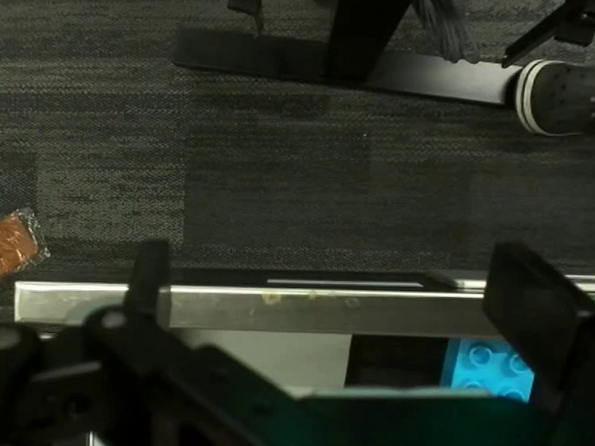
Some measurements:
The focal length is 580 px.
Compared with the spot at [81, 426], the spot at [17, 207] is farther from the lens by 106.9 centimetres.
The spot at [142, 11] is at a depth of 119.7 centimetres.
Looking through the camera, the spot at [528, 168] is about 121.0 centimetres away.
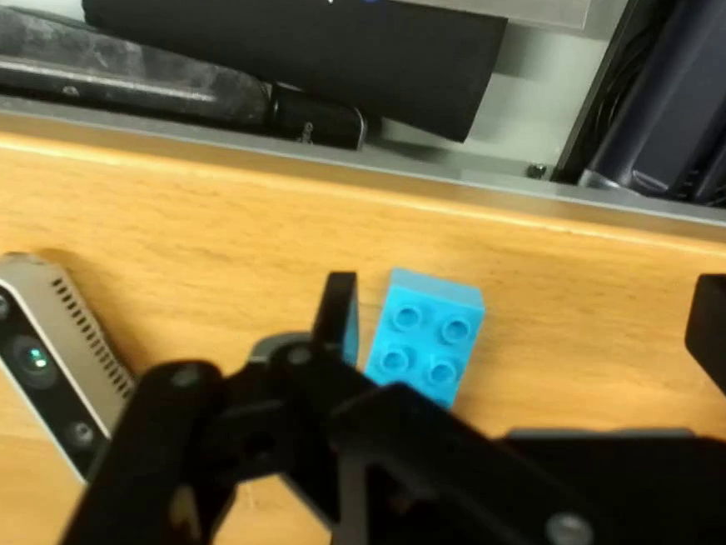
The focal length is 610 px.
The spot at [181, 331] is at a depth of 22.3 centimetres.
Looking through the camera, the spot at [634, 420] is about 22.5 centimetres away.
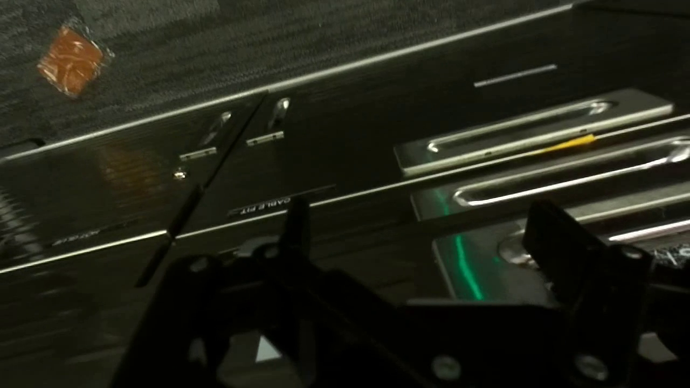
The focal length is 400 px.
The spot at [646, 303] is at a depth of 8.7 centimetres.
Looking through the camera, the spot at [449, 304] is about 9.4 centimetres away.
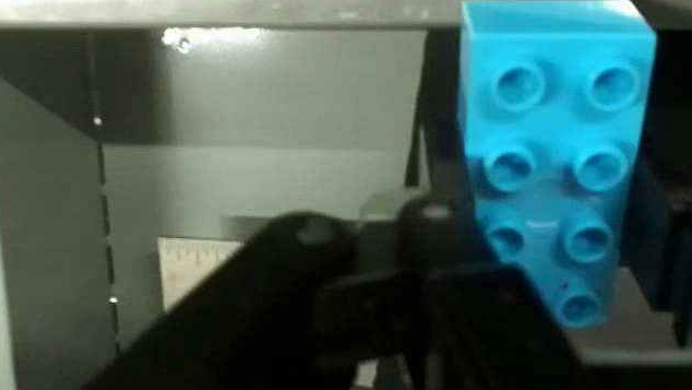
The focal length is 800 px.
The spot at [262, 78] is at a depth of 26.8 centimetres.
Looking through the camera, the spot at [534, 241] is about 15.4 centimetres away.
